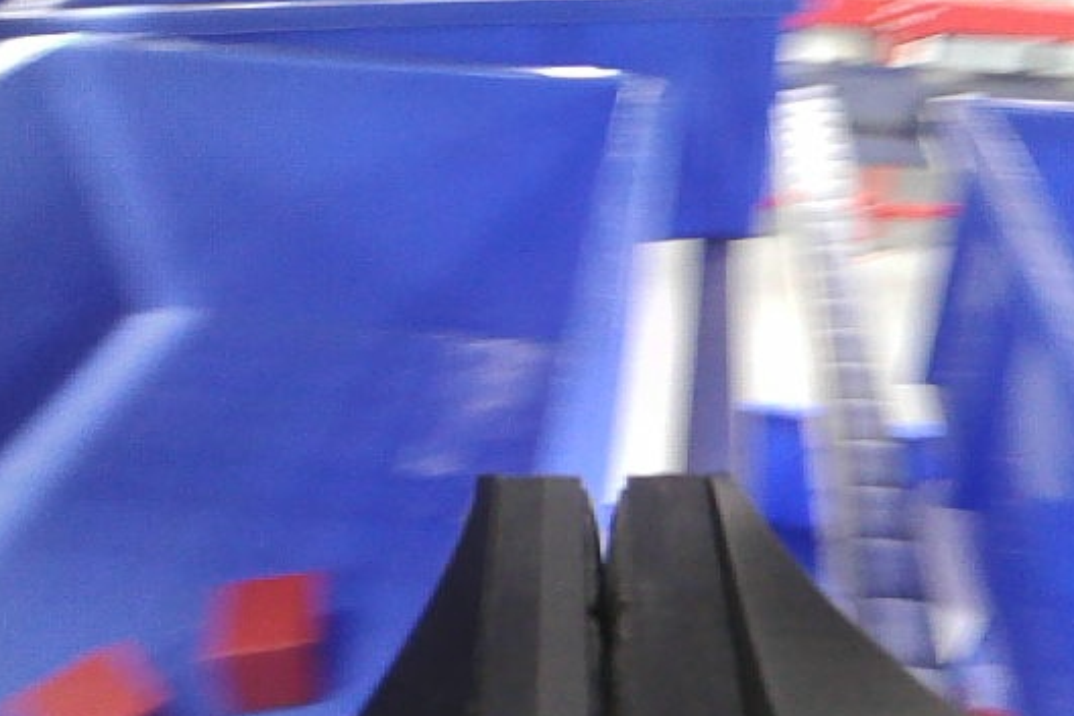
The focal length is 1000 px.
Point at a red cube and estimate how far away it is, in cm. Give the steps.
Position in the image: (267, 623)
Opposite edges: (264, 578), (264, 708)
Size in the image = 708 - 578 = 130 px
Actual size ~ 4.8 cm
Depth = focal length * actual size / size in the image = 1000 * 4.8 / 130 = 36.9 cm
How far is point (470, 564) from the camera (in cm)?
9.9
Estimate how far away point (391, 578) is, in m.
0.438
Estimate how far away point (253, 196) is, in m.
0.568
